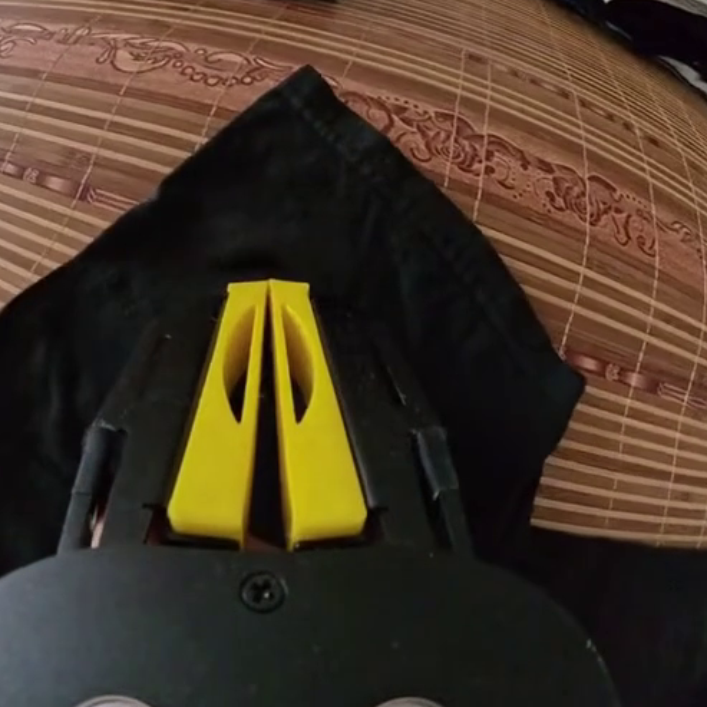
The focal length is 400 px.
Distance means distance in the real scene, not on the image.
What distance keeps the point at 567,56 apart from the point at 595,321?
35.9cm

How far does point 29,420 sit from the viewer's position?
205 mm

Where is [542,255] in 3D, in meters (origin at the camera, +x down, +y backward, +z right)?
(-0.072, -0.308, 0.155)

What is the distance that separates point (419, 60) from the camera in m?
0.32

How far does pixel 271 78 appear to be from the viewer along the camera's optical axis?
0.28 meters

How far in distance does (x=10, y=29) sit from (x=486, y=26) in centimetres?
56.0

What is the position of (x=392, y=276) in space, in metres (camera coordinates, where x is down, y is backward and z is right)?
(-0.053, -0.280, 0.028)

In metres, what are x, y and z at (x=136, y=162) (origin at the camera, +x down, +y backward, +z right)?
(-0.146, -0.258, -0.164)

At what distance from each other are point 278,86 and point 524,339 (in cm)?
27.2

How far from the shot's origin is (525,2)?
0.45 m

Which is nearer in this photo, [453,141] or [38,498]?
[38,498]

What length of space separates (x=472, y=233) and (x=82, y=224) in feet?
0.98

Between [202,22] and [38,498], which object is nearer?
[38,498]

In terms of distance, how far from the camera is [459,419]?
27.8 centimetres

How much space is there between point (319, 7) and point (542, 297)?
0.36 m

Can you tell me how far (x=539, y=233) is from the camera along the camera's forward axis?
1.010 feet

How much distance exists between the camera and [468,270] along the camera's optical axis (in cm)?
28.9

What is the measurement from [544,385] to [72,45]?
51.3cm

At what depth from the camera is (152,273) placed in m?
0.24

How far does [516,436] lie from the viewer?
0.938ft

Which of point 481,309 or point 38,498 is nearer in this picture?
point 38,498
